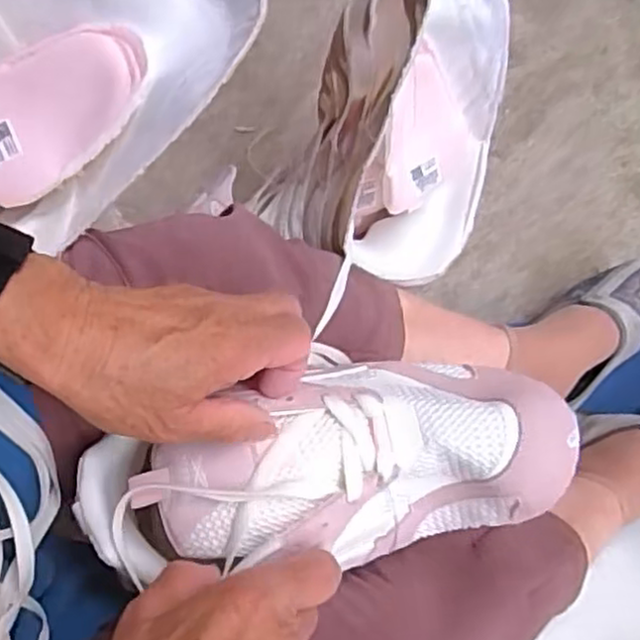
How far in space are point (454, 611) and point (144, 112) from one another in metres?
0.32

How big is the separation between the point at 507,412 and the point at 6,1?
1.162 feet

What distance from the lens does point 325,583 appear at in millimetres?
299

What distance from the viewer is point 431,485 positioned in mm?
364

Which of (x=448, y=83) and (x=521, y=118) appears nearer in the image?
(x=448, y=83)

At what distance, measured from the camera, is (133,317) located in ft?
0.94

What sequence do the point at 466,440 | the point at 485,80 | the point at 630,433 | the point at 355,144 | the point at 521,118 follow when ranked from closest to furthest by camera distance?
the point at 466,440, the point at 355,144, the point at 485,80, the point at 630,433, the point at 521,118

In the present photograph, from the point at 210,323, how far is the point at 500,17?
0.35 m

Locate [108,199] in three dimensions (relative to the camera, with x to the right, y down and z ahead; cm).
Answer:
(-11.5, -6.5, 37.2)

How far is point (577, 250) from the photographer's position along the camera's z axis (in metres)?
0.78

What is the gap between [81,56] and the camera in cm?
39.8

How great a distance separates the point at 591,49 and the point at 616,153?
0.13 meters

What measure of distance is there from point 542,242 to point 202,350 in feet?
1.85

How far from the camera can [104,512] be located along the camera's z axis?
33.8 cm

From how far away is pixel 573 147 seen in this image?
32.06 inches

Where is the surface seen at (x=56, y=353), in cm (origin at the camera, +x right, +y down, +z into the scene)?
(-10.5, 1.3, 26.7)

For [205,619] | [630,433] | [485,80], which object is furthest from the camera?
[630,433]

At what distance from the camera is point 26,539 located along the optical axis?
1.081ft

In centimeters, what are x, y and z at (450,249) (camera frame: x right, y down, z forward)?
(10.1, -5.6, 59.4)

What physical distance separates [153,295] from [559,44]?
69.7 centimetres

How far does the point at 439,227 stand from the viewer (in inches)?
23.68

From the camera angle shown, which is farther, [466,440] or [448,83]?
[448,83]
